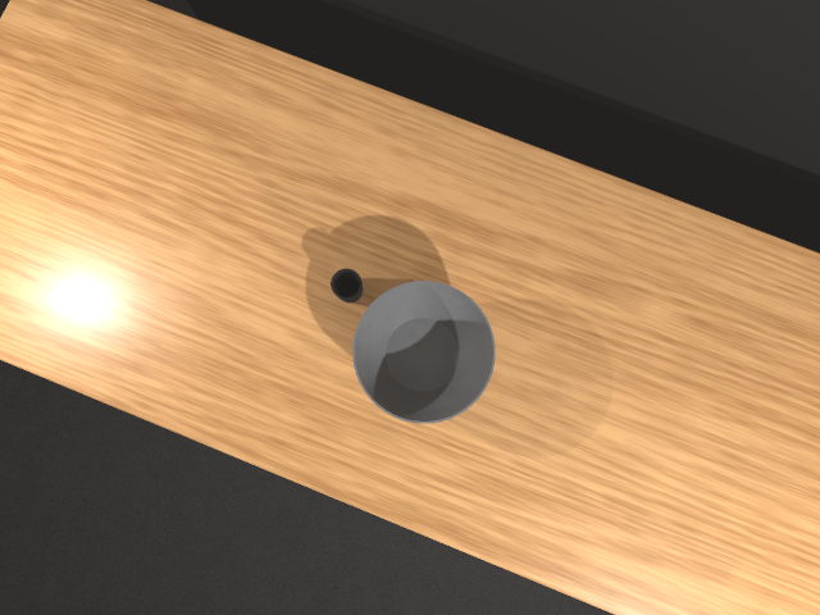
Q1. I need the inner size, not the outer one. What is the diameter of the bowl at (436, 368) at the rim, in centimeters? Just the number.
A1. 15.4

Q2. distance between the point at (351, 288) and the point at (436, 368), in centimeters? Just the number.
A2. 14.3

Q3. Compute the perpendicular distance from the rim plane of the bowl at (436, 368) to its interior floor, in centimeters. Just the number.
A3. 6.8

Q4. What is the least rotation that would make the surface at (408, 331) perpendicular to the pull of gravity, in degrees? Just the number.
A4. 1

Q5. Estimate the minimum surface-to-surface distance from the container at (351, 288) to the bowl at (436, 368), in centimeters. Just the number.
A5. 2.8

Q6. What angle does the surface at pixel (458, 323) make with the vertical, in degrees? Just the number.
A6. 30

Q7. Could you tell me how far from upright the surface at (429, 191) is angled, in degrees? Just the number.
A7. 90

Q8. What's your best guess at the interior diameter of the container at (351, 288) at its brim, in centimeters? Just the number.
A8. 3.2

